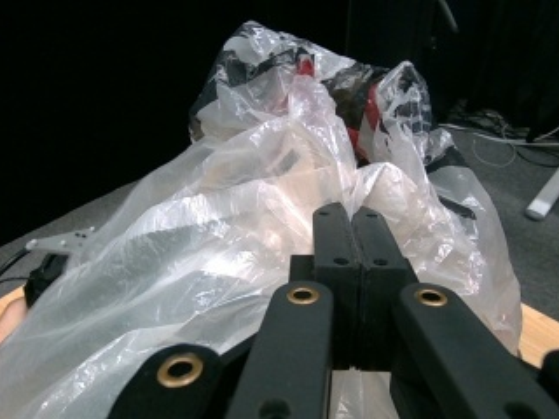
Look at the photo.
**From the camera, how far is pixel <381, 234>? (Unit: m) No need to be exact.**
About 0.09 m from the camera.

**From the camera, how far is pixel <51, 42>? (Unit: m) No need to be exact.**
About 1.10 m from the camera.

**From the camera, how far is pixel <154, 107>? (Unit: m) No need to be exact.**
About 1.41 m from the camera.

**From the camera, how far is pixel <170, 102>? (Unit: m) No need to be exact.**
About 1.44 m from the camera.

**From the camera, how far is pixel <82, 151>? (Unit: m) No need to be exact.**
About 1.31 m from the camera.

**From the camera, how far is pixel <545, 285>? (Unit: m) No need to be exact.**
About 1.18 m from the camera.

